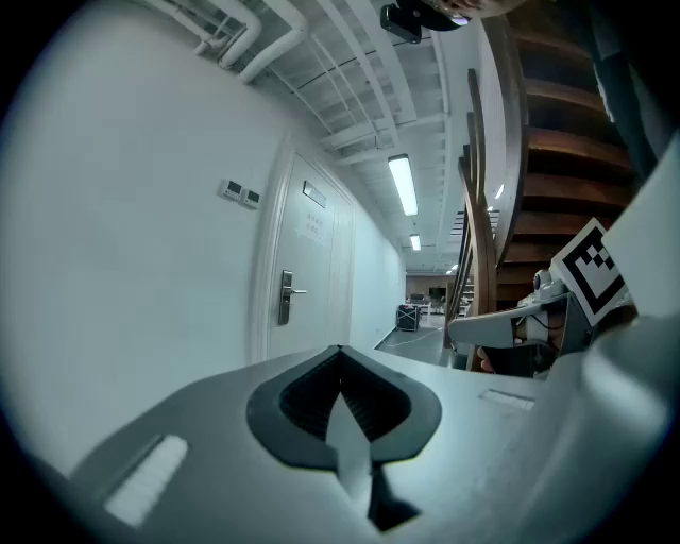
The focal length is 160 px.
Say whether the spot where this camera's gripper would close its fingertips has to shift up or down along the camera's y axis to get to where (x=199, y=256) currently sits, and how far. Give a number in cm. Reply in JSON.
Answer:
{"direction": "up", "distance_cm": 10.7}

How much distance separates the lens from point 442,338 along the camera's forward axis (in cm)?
316.4

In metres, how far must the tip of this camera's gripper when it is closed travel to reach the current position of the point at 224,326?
0.75

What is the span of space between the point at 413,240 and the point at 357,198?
1.94 metres

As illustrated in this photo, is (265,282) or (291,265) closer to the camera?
(265,282)

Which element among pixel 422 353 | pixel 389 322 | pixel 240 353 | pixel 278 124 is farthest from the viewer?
pixel 389 322

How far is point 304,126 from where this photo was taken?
3.290 ft

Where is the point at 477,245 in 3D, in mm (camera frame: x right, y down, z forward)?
(1062, -187, 1027)

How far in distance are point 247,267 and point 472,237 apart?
1.63 m

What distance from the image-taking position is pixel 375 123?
37.98 inches

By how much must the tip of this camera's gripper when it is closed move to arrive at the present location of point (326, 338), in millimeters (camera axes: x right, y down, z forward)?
(-132, 534, 1197)

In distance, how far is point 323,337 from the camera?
126.8cm

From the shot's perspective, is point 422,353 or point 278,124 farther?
point 422,353

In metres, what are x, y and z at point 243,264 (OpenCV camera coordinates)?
(-0.468, -0.028, 0.703)

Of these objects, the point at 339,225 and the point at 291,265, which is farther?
the point at 339,225

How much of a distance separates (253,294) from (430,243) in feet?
14.10

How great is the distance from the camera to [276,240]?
2.883 ft

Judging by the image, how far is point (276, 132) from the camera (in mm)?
793

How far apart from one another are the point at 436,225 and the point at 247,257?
3.58 m

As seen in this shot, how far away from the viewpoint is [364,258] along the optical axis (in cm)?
204.7

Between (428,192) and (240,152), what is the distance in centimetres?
239.9

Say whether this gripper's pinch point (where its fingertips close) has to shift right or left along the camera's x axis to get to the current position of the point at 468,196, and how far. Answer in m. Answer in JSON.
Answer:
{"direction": "right", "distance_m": 1.092}

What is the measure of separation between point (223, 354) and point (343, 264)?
1.20 m

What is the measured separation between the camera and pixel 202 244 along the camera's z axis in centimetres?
52.8

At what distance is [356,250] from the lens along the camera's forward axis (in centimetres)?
183.0

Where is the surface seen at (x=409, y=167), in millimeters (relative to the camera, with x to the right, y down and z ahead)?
(640, -964, 1292)

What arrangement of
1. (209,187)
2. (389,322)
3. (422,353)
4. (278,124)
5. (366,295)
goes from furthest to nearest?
(389,322) → (422,353) → (366,295) → (278,124) → (209,187)
